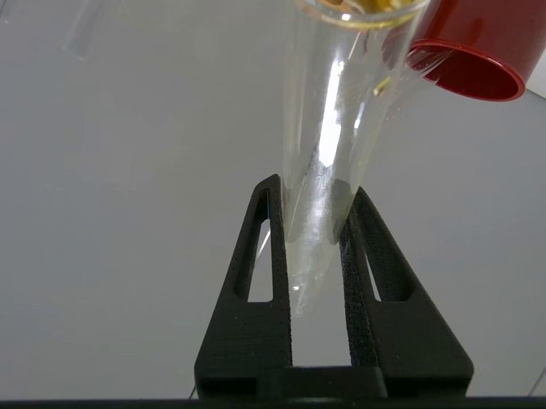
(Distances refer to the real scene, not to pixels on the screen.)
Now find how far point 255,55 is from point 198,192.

17.8 cm

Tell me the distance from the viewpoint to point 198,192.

46.0 cm

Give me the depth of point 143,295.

48.9 cm

